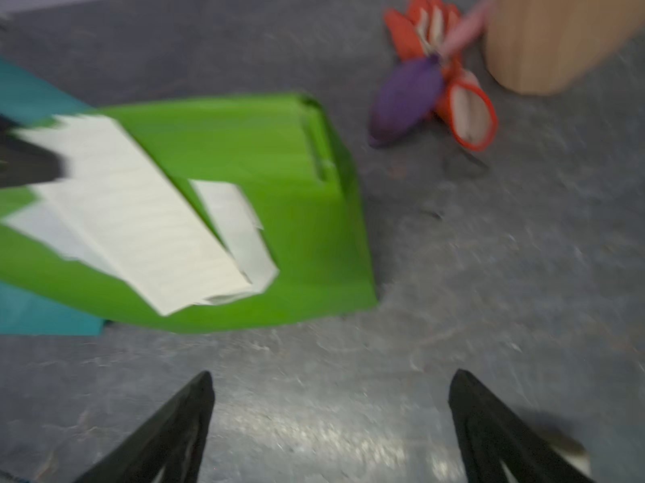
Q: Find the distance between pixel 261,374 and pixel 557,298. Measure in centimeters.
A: 31.3 centimeters
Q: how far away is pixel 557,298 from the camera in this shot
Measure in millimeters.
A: 254 millimeters
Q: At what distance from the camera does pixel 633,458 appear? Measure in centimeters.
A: 22.4 centimeters
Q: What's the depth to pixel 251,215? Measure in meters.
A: 0.138 meters
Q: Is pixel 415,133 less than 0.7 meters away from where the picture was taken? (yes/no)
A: Yes
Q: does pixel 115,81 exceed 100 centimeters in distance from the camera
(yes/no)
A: No
